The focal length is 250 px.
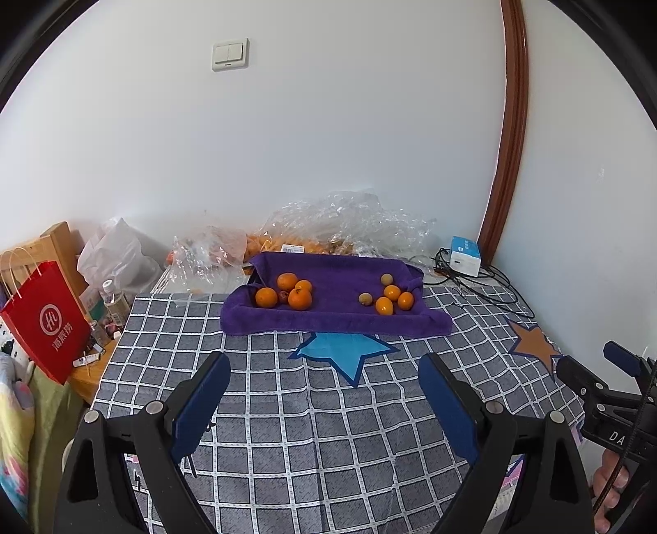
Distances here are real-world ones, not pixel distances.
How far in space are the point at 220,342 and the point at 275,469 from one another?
0.218 m

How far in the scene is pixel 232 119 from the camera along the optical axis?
0.492 m

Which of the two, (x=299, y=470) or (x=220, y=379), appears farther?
(x=299, y=470)

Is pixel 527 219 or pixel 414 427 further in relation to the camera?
pixel 527 219

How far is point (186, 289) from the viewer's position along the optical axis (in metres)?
0.460

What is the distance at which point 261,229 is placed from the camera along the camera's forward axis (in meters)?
0.607

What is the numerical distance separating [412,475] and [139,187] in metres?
0.867

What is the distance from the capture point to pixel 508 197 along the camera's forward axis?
23.84 inches

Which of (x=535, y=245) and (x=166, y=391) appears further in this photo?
(x=535, y=245)

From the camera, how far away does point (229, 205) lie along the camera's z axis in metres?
0.620

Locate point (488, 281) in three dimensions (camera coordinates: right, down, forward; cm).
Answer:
(46.4, -1.0, 60.9)

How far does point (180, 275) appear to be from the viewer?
0.464 metres

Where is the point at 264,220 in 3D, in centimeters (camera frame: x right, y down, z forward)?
(-16.4, -17.3, 65.5)

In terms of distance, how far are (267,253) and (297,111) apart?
35.8 cm

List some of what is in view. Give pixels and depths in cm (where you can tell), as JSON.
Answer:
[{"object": "white-blue box", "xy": [465, 249], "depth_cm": 62.2}, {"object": "purple towel", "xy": [333, 318], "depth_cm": 40.5}, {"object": "small reddish fruit", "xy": [283, 297], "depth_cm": 45.7}, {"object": "red paper bag", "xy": [45, 325]}, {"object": "grey checked cloth", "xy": [288, 411], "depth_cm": 29.0}]

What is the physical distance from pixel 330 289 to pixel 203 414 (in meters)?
0.443

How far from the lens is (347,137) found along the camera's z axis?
55.6 cm

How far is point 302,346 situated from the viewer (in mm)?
387
